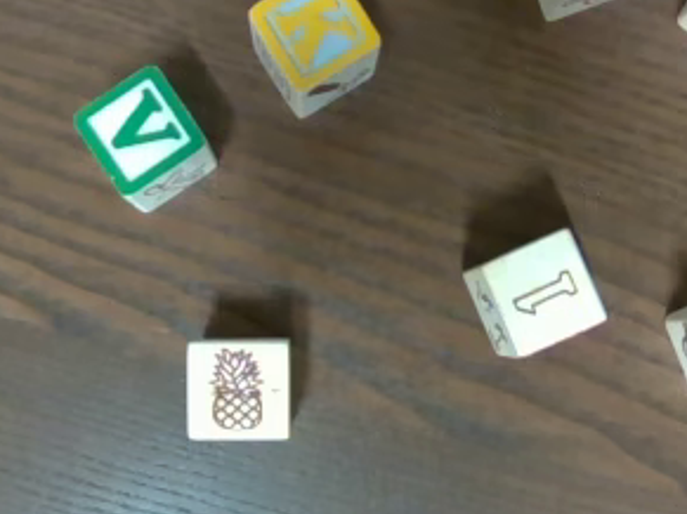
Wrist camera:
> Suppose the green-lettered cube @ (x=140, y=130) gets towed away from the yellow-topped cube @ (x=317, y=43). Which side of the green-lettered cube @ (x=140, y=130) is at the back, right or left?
right
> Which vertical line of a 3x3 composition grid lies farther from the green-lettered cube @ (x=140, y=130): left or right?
right
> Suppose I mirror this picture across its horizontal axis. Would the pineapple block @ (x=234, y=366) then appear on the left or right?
left
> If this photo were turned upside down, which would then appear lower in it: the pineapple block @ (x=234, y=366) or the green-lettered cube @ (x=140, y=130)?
the green-lettered cube
